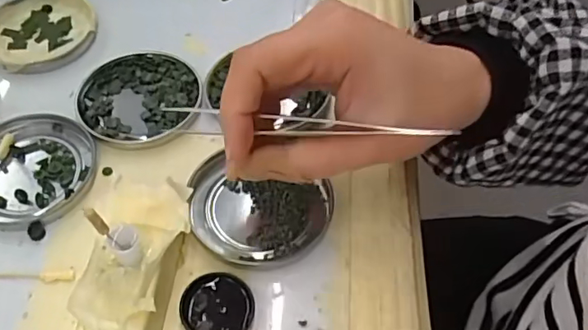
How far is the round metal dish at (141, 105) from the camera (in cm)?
34.5
